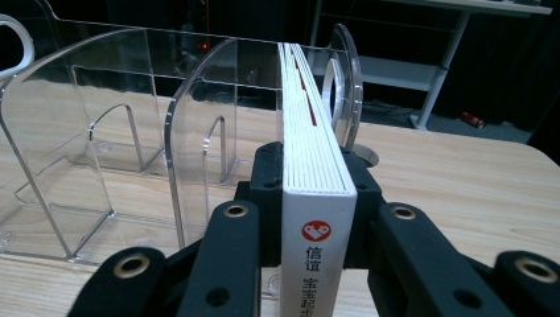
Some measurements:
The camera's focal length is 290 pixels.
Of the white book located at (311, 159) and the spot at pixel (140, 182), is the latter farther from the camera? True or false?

true

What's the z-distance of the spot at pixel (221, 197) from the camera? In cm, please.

Depth: 25.9 cm.

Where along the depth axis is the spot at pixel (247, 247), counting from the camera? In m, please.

It's 0.061 m away.

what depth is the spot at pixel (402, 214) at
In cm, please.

7.4 cm, roughly.

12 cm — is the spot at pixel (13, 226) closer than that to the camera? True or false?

false

